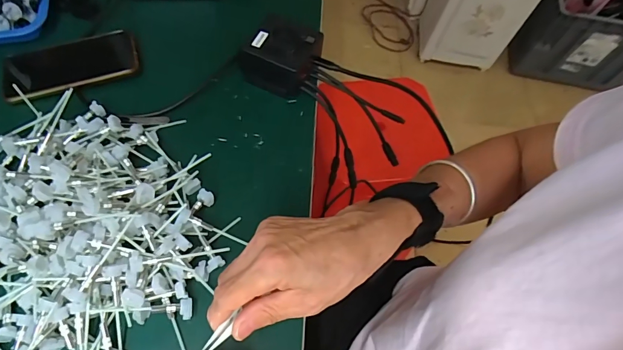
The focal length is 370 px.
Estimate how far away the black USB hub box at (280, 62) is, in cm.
44.5
